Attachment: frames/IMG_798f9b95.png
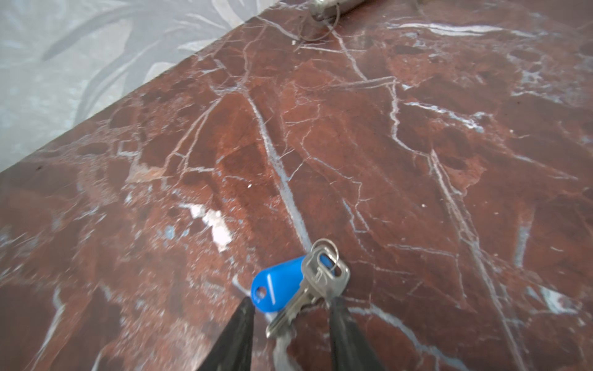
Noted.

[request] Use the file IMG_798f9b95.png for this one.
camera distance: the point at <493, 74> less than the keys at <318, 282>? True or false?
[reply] False
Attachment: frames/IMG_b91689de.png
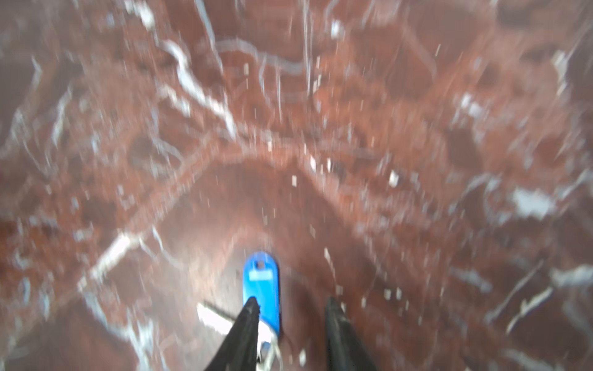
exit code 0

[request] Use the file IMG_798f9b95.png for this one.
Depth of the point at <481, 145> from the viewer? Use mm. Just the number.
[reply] 142
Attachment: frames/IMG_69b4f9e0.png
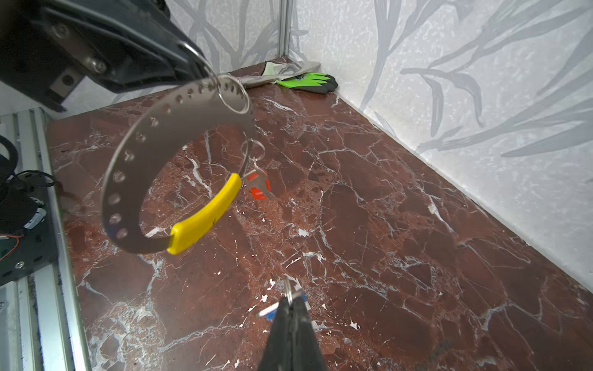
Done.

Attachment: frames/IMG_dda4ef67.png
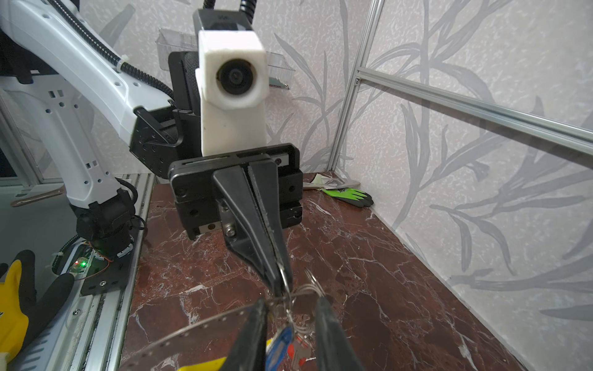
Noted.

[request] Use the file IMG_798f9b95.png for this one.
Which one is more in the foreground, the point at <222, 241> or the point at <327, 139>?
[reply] point at <222, 241>
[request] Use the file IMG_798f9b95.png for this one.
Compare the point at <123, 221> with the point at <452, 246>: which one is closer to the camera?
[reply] point at <452, 246>
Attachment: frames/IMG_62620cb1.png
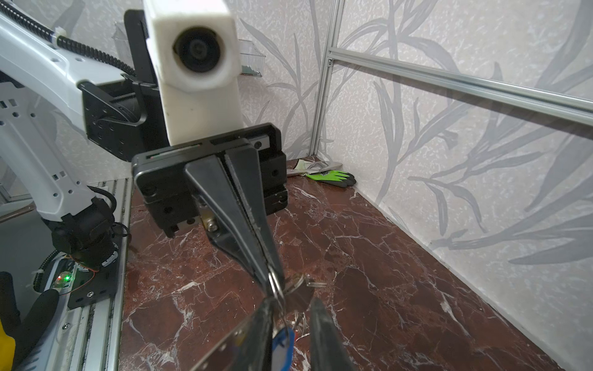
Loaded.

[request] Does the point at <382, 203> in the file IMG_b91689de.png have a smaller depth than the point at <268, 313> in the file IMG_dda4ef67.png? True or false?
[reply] False
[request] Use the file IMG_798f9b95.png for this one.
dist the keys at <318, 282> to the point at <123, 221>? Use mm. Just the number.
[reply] 155
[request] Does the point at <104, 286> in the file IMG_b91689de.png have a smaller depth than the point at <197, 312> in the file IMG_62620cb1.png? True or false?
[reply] True
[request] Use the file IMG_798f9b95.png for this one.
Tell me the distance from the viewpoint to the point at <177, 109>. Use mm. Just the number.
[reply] 219
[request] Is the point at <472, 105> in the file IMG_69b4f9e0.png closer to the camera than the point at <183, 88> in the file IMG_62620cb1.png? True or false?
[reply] False
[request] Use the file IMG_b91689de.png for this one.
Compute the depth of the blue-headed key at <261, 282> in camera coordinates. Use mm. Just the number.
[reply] 126
